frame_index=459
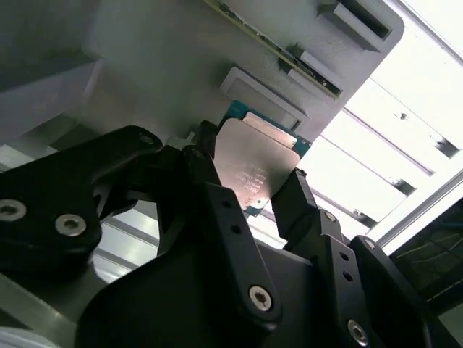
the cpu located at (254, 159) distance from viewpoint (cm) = 14
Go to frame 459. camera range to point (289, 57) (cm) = 16
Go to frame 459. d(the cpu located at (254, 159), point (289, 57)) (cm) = 6
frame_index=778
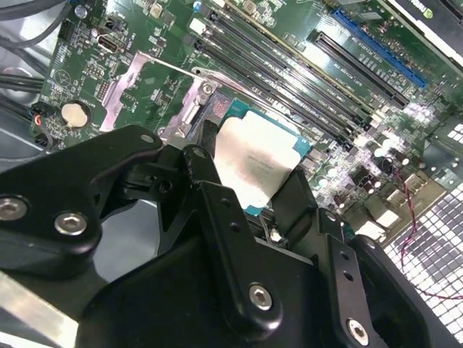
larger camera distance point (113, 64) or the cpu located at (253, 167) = point (113, 64)
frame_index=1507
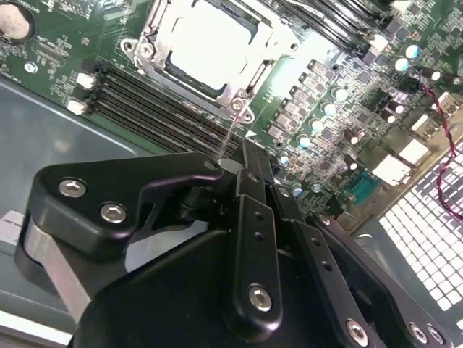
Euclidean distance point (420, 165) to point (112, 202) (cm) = 21
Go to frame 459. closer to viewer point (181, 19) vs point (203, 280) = point (203, 280)
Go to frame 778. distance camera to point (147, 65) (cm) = 21
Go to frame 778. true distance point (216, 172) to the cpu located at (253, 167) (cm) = 4
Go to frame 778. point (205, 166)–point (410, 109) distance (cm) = 21
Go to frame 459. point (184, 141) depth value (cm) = 13
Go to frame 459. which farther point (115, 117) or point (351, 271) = point (115, 117)
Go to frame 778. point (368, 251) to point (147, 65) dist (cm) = 19
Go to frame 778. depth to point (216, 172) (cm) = 11
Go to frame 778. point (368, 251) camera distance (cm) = 11
